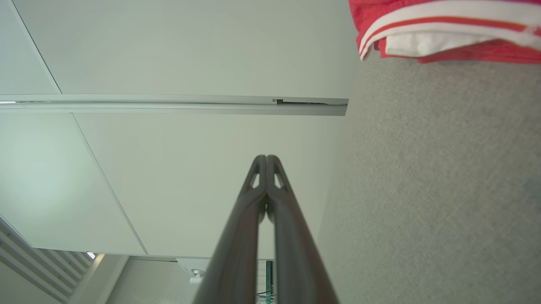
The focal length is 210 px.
Is the separation between the point at (247, 126) and the camera under 1600mm?
=> Yep
depth check: the point at (67, 182) vs the point at (419, 69), which is farther
=> The point at (67, 182)
Between the point at (67, 182) and the point at (337, 233), how far is it? (in millimeters) Roughly is fine.
=> Approx. 1240mm
Which is at a greater distance from the camera, the point at (337, 233) or the point at (329, 69)?
=> The point at (329, 69)
Determine the distance from the point at (360, 85) to the point at (419, 69). (in millimeters) Roughly is fine.
=> Approx. 156mm
